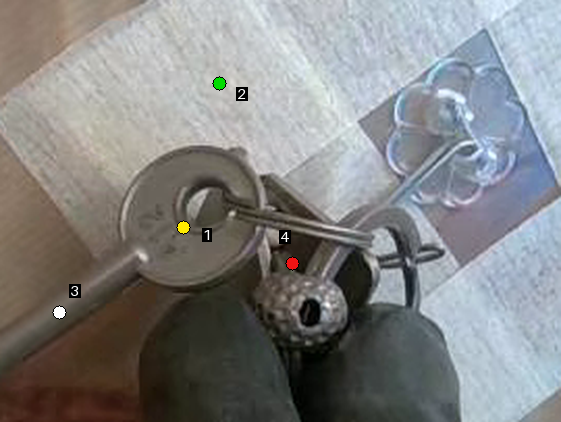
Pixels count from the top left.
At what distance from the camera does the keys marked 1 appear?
Around 0.111 m.

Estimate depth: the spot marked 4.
Around 0.111 m.

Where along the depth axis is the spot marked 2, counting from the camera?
Around 0.124 m.

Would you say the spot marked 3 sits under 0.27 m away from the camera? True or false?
True.

